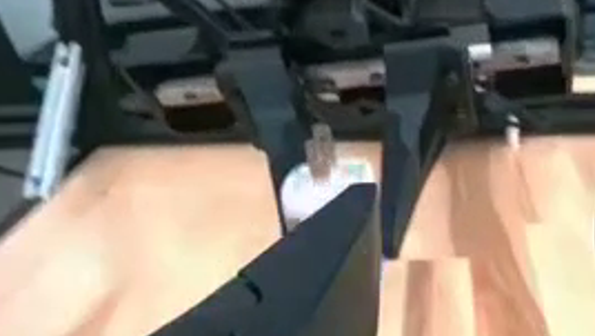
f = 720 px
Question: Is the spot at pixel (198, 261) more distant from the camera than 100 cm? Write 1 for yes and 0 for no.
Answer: 0

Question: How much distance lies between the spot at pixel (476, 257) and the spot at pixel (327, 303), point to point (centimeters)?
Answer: 48.0 cm.

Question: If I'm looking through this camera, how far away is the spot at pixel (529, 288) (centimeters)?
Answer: 48.5 cm.

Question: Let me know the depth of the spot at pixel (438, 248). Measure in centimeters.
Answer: 55.2 cm.

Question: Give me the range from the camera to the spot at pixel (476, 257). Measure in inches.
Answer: 20.9 in.

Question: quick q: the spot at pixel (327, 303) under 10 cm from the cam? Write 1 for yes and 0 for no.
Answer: 1

